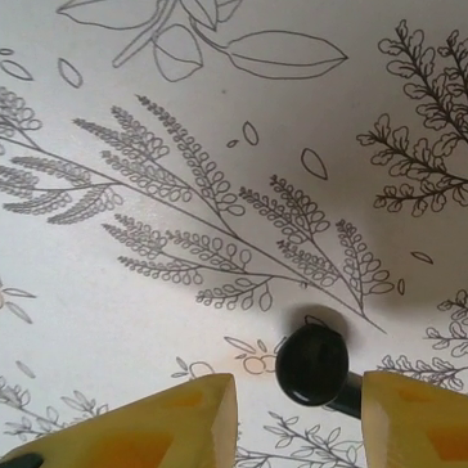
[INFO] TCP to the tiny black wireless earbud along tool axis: 1.0cm
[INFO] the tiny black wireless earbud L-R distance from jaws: Right 0.3cm
